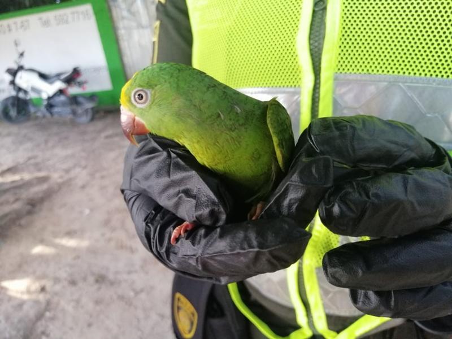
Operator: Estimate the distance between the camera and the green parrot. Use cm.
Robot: 27.7
